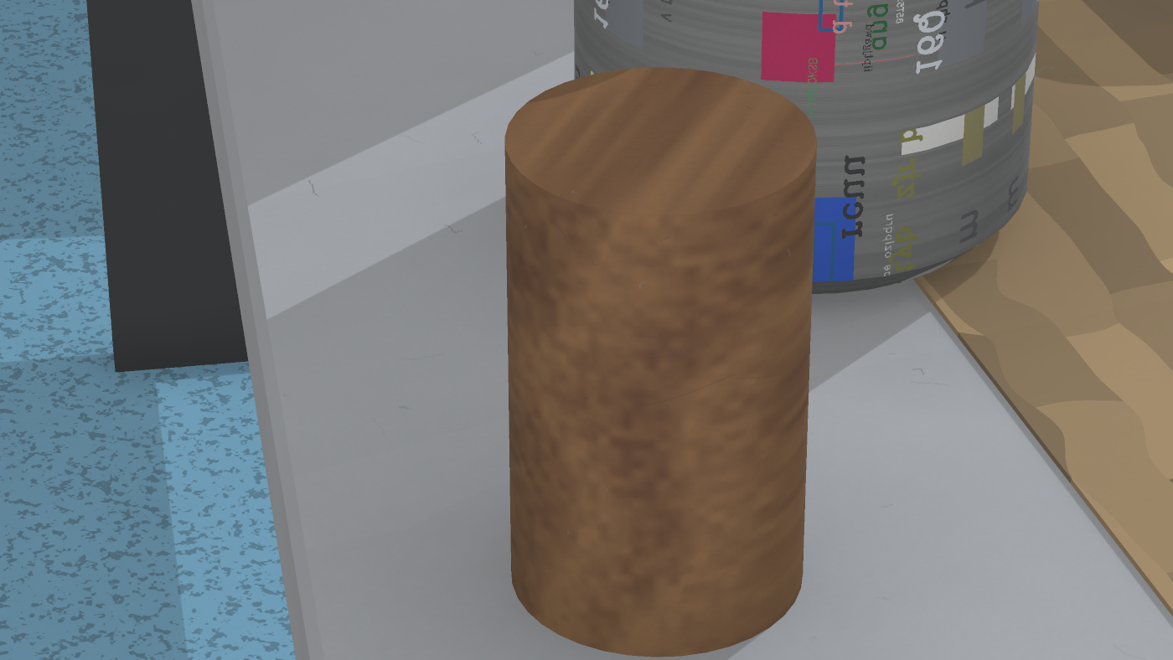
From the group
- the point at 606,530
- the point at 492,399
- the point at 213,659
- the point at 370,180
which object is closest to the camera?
the point at 606,530

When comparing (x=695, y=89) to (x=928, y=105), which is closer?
(x=695, y=89)

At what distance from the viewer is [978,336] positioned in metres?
0.668

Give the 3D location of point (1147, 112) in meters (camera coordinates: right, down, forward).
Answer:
(0.107, -0.042, 0.738)

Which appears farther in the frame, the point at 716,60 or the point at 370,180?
the point at 370,180

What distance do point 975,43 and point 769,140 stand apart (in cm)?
10.2

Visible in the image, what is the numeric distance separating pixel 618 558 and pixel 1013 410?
0.098 meters

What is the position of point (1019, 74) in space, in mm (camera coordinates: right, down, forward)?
(76, -45, 676)

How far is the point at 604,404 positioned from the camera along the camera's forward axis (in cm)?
56.7

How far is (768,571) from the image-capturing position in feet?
1.934

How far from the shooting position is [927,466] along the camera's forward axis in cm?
63.4

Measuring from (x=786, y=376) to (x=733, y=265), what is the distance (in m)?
0.026

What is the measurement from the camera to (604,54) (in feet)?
2.206

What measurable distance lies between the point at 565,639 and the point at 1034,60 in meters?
0.156

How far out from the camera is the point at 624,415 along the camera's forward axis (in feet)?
1.860

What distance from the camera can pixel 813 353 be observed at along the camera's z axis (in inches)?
26.18

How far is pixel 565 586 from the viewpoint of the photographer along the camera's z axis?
23.16 inches
